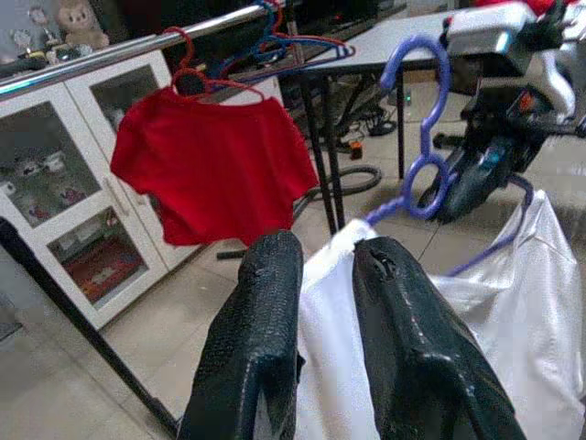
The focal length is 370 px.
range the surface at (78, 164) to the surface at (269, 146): 70 centimeters
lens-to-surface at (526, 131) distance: 25 centimeters
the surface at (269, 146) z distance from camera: 81 centimeters
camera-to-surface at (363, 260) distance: 8 centimeters
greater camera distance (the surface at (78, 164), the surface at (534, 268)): The surface at (78, 164)
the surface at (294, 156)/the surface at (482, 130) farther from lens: The surface at (294, 156)
